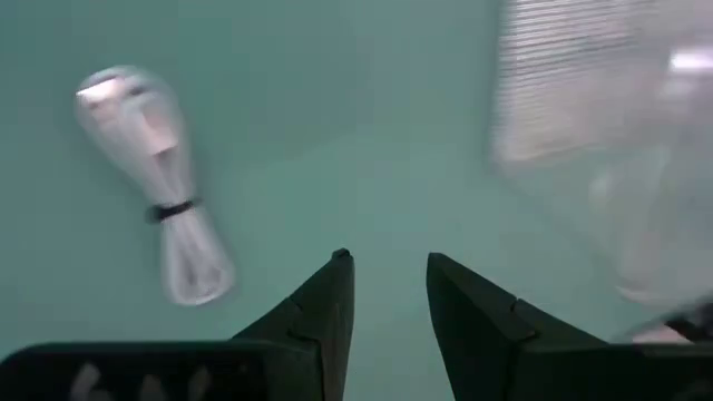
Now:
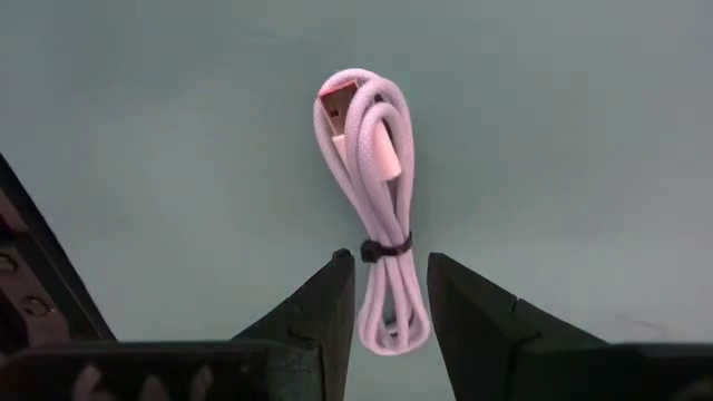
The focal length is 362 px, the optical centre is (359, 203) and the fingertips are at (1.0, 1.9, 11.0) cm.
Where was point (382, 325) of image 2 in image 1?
[184, 280]
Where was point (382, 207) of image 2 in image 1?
[159, 177]
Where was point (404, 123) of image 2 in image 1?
[170, 102]
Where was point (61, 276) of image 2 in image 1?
out of view
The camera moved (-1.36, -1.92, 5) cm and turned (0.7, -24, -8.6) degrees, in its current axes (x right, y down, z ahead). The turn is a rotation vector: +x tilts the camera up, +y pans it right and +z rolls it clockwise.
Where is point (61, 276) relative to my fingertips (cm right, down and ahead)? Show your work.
Same point in image 1: out of view, so can't triangulate
Depth by eye ≈ 14.9 cm
Right of the camera = (x - centre x) * depth / focal length = (61 - 359) * 14.9 / 362 = -12.3 cm
Down from the camera = (y - centre y) * depth / focal length = (276 - 203) * 14.9 / 362 = 3.0 cm
From the fingertips = (right, down, depth) - fingertips = (-12.3, 3.0, 14.9) - (1.0, 1.9, 11.0) = (-13.3, 1.1, 3.9) cm
Between the fingers? no
